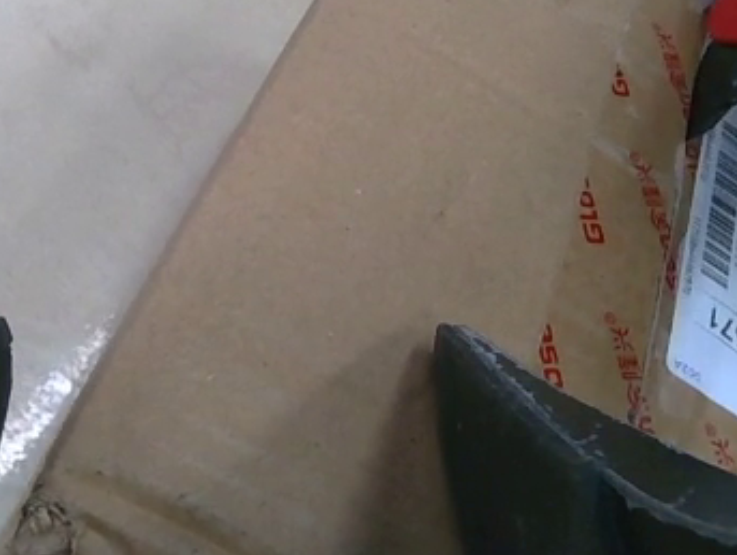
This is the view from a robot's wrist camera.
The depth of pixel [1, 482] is 0.288 m.
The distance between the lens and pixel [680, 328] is 0.189 m.
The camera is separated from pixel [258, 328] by 0.146 m.
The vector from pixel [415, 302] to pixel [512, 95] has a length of 0.060 m.
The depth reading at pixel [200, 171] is 0.366 m.
